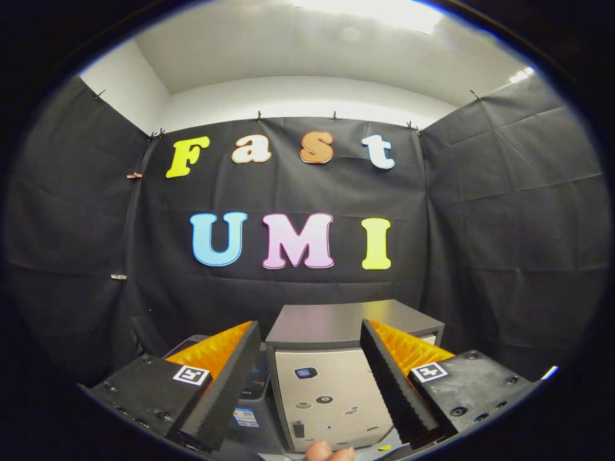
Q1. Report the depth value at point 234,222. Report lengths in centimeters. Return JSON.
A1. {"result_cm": 104.7}

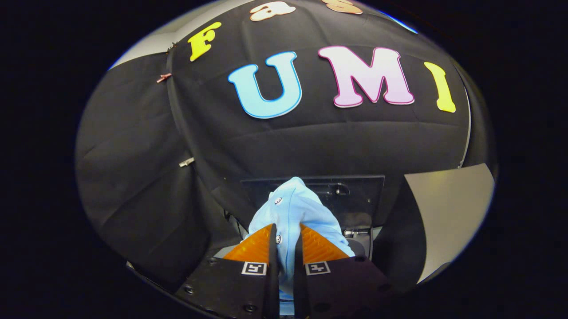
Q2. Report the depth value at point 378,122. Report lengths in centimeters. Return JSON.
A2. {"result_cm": 47.8}

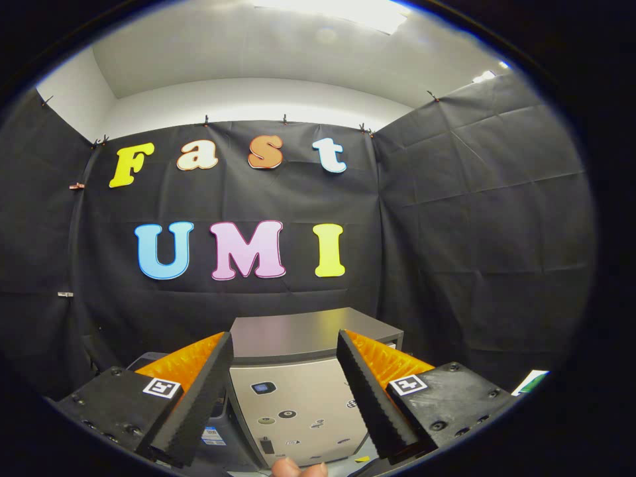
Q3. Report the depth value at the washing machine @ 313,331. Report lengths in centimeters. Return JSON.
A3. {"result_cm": 46.1}

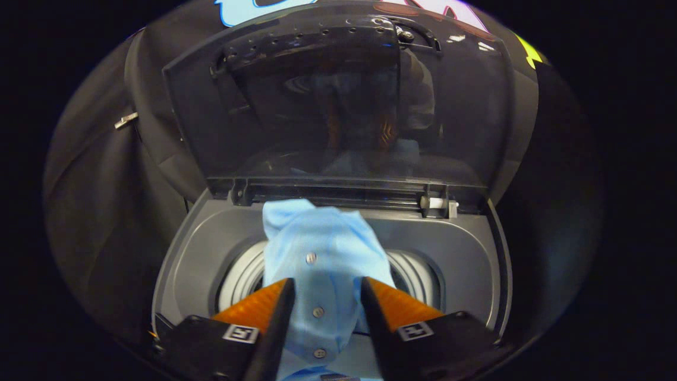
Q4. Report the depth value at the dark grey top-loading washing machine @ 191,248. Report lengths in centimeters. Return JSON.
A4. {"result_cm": 17.6}

